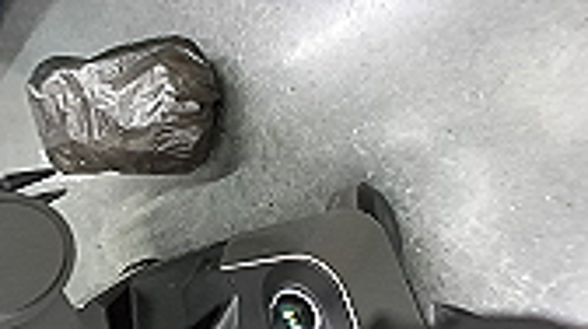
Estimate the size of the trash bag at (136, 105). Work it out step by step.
Real size ≈ 32.6 cm
Endpoints: (33, 105), (218, 105)
Size in the image = 218 − 33 = 185 px
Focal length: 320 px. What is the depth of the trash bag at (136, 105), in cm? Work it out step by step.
Distance = focal length × real size / size in the image = 320 × 32.6 / 185 = 56.4 cm
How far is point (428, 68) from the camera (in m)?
0.479
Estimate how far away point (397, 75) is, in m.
0.502
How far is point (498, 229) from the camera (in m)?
0.461
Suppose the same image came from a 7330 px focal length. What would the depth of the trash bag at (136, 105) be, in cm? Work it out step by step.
Distance = focal length × real size / size in the image = 7330 × 32.6 / 185 = 1291.7 cm
